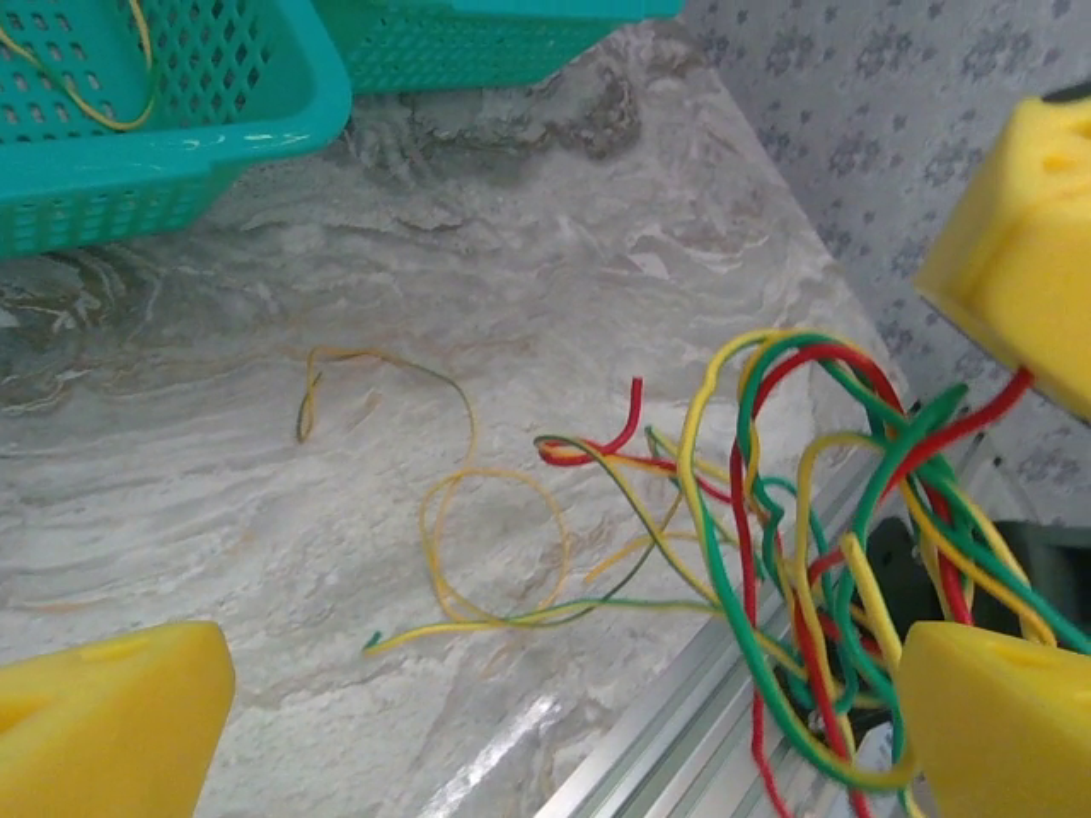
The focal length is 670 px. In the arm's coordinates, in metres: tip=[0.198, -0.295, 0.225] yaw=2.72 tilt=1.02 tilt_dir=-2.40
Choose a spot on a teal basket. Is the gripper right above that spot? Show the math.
Teal basket: pixel (248, 77)
Where the gripper would land: (269, 706)
Offset right in the image: about -0.062 m
Offset up in the image: about 0.221 m
Image right, in the arm's axes = (cos(yaw), sin(yaw)) = (cos(2.72), sin(2.72)) = (-0.912, 0.409)
Image up, in the arm's axes = (-sin(yaw), cos(yaw)) = (-0.409, -0.912)
Move = offset right * image right + offset up * image up = -0.062 * (-0.912, 0.409) + 0.221 * (-0.409, -0.912) = (-0.034, -0.227) m
Goal = tip + move = (0.198, -0.295) + (-0.034, -0.227) = (0.164, -0.522) m
Length of the move = sqrt((-0.034)^2 + (-0.227)^2) = 0.230 m
Lined up (within 0.02 m)? 0.230 >= 0.02, so no
